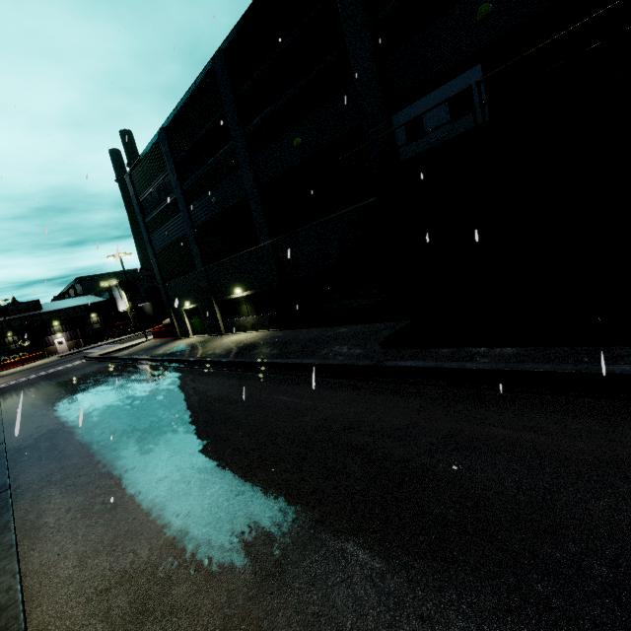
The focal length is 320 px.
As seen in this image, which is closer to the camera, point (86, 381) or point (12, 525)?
point (12, 525)

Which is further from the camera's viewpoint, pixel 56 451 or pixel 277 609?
pixel 56 451

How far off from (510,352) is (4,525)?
10.7 m

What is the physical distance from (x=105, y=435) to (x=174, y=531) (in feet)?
19.6

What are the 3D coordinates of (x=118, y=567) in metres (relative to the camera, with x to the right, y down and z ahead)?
(-2.44, 3.13, 3.92)

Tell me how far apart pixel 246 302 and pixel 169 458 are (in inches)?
599

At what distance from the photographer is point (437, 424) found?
17.3ft

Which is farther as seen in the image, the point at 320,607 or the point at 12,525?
the point at 12,525

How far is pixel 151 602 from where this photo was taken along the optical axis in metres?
3.33

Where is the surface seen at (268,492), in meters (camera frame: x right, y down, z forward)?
(-0.69, 2.59, 4.62)

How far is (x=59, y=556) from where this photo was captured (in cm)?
438

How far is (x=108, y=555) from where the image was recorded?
416 cm

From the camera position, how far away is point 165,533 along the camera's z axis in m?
4.30

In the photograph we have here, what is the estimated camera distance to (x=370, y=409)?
252 inches

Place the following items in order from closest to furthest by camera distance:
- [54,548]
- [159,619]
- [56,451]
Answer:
1. [159,619]
2. [54,548]
3. [56,451]

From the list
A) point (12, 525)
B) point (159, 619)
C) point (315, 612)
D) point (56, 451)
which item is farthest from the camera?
point (56, 451)

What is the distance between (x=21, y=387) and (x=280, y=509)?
28870 mm

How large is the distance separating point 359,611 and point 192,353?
19.4 m

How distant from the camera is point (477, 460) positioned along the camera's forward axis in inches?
165

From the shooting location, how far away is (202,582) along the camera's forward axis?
3.42 metres

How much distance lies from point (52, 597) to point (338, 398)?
529 centimetres

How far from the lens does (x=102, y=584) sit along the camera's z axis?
373 cm

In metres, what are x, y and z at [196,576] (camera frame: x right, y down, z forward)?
(-1.32, 2.90, 3.51)
